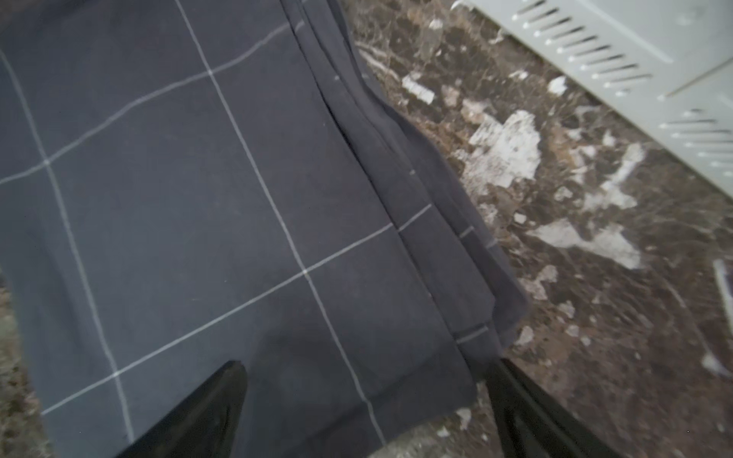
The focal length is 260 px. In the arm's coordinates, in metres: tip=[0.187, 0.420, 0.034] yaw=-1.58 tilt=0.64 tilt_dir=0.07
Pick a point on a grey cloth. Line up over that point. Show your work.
Grey cloth: at (233, 213)
Spot straight below the gripper: (365, 371)
Offset right in the image ≈ -0.057 m
Offset up in the image ≈ 0.057 m
Image right, in the arm's axes = (cos(yaw), sin(yaw)) = (cos(-1.58), sin(-1.58)) = (-0.009, -1.000)
Image up, in the arm's axes = (-sin(yaw), cos(yaw)) = (1.000, -0.009)
Move = offset right · image right + offset up · image up = -0.057 · (-0.009, -1.000) + 0.057 · (1.000, -0.009) = (0.058, 0.056) m
New position = tip + move = (0.187, 0.420) + (0.058, 0.056) = (0.245, 0.476) m
Distance to move = √(0.058² + 0.056²) = 0.081 m
Already lined up (within 0.02 m)? 0.081 ≥ 0.02, so no
